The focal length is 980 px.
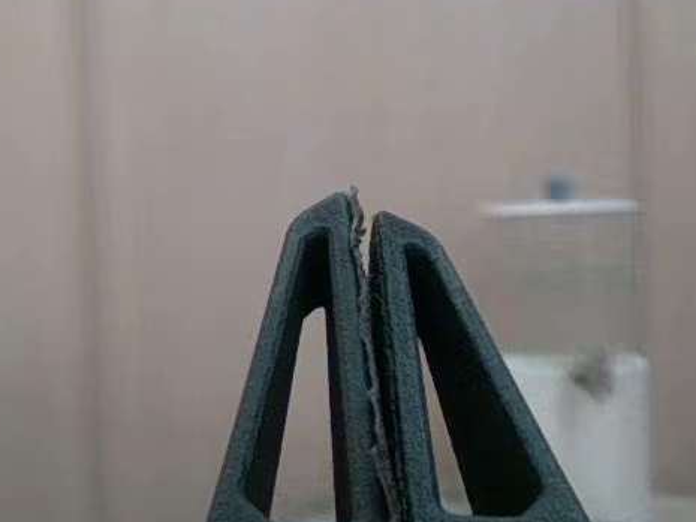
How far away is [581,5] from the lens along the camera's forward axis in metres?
1.499

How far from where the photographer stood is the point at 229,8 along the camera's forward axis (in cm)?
141.8

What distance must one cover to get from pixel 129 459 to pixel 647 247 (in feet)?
2.814

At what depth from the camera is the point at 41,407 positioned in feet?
4.655

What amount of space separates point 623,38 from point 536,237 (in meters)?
0.410

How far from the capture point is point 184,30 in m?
1.409

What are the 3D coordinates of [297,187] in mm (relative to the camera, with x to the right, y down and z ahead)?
(-77, -108, 1424)

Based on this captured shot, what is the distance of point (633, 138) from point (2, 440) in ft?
3.475

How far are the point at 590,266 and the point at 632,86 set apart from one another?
0.375 meters

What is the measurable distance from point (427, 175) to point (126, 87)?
0.466 meters

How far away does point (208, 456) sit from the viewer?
1.474 meters

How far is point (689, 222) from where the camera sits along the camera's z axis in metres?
1.549

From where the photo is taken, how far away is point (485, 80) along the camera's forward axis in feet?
4.880

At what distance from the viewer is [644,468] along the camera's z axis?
1214 millimetres

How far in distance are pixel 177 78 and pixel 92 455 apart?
22.77 inches

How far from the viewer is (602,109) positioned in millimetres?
1517

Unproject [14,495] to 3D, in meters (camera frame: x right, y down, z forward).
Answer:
(-0.503, 0.353, 1.422)

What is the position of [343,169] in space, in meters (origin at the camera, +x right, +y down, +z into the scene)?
(-0.010, -0.137, 1.459)
